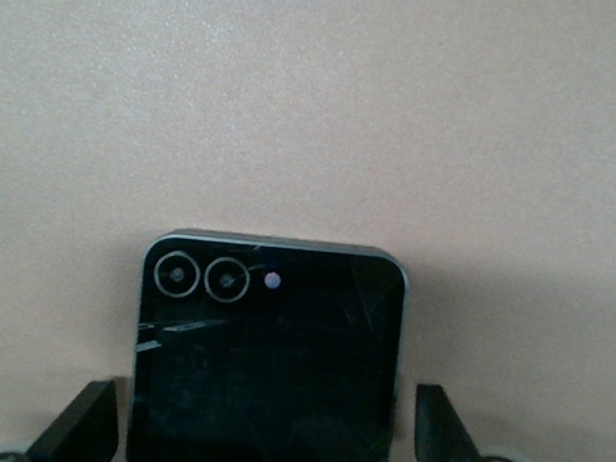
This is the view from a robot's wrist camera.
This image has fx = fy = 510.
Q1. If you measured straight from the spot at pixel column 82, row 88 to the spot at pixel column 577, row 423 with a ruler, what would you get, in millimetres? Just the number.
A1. 181

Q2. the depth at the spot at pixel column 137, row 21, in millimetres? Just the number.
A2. 146

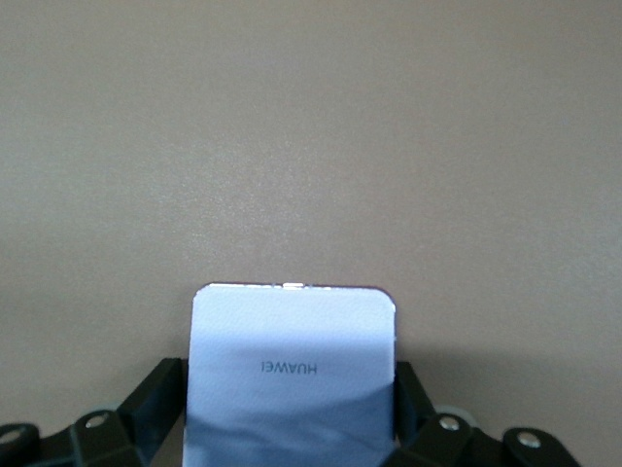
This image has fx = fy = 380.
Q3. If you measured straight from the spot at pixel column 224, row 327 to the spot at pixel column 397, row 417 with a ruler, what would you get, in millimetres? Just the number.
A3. 71

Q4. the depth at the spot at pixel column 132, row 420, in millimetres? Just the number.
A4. 113

